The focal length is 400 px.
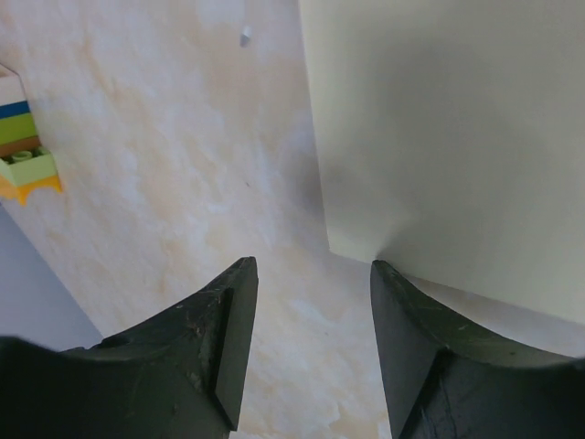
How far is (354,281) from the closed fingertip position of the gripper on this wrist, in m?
0.023

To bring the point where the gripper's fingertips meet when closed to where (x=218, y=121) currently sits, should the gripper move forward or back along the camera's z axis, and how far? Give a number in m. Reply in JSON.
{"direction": "forward", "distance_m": 0.024}

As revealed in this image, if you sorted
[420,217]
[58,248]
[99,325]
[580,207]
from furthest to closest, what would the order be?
[99,325] → [58,248] → [420,217] → [580,207]

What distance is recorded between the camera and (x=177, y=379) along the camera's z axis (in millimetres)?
66

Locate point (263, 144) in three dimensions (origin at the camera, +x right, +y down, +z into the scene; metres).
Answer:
(-0.011, -0.030, 0.161)

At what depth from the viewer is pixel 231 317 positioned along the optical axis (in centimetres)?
10.4

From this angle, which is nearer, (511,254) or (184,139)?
(511,254)

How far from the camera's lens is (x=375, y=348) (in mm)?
171

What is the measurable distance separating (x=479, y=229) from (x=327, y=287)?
0.248 feet

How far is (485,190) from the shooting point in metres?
0.110

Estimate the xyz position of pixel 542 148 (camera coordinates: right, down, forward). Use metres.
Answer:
(0.063, -0.018, 0.095)

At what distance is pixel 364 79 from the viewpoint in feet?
0.391

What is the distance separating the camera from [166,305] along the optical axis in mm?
309

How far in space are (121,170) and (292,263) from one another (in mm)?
141

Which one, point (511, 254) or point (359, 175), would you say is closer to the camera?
point (511, 254)

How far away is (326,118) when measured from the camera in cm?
13.5

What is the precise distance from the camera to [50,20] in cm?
23.0

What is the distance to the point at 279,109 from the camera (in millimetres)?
147

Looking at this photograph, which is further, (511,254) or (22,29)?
(22,29)

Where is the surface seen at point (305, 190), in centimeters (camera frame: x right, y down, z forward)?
(0.5, -1.1, 15.7)

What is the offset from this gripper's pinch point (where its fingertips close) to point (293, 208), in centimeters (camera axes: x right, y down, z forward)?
(-0.7, -2.4, 1.6)

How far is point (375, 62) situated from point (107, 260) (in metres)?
0.313

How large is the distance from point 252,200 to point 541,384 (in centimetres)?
15.0

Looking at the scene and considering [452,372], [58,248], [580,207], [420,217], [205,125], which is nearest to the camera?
[452,372]

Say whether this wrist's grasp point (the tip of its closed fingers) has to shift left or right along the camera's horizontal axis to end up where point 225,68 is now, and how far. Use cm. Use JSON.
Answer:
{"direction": "left", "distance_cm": 3.4}

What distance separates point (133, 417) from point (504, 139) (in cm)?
10.2

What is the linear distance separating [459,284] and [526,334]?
2.5 cm
